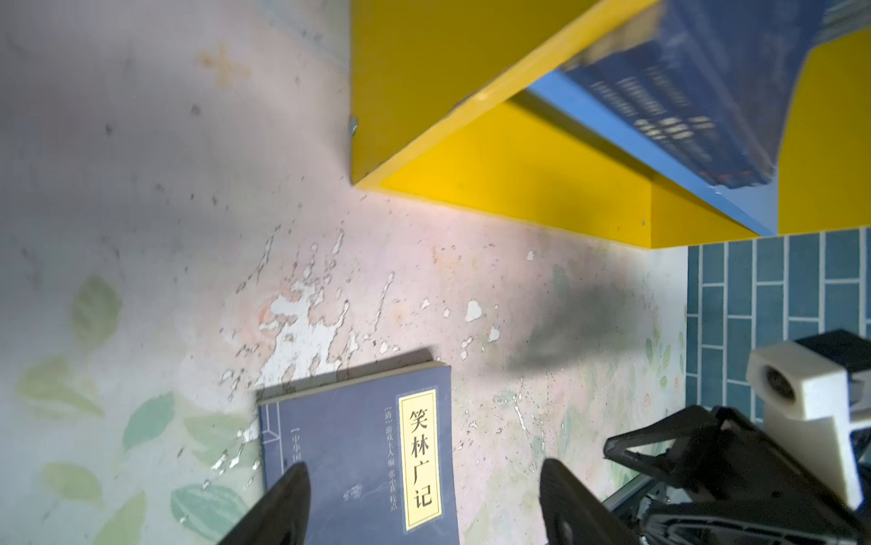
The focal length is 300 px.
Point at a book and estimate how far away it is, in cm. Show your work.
Location: (367, 428)
Endpoints: (263, 462), (451, 452)
Apparent span = √((451 - 263)² + (462 - 452)²) = 188 px
True span ≈ 13.3 cm
Depth = focal length · true span / apparent span = 300 · 13.3 / 188 = 21.2 cm
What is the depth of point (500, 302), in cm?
30.1
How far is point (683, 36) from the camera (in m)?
0.087
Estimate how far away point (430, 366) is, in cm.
23.2
